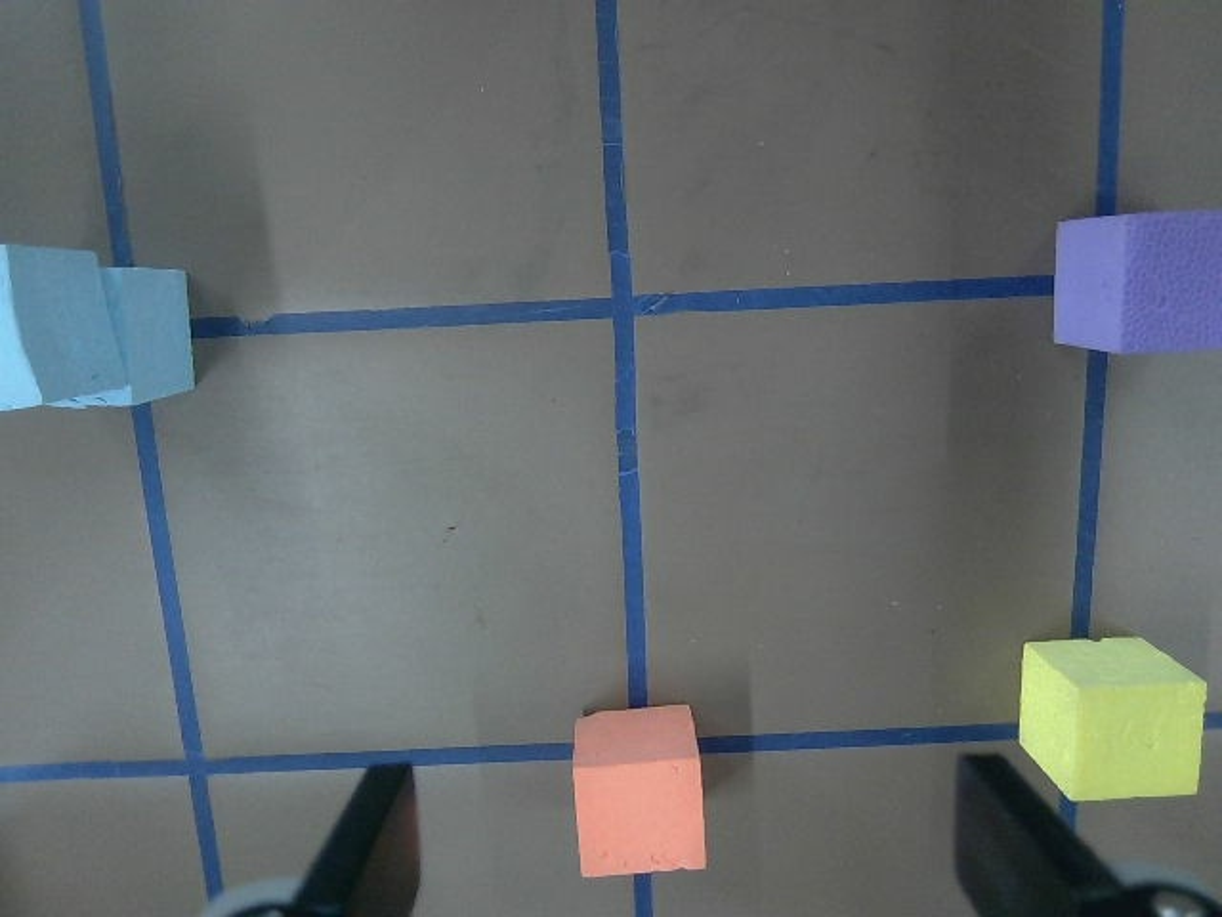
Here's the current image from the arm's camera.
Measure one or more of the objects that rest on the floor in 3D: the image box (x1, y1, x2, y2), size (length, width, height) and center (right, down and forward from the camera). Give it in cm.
- orange foam block: [573, 705, 706, 877]; [6.2, 6.1, 6.1]; [1.4, 16.5, 45.6] cm

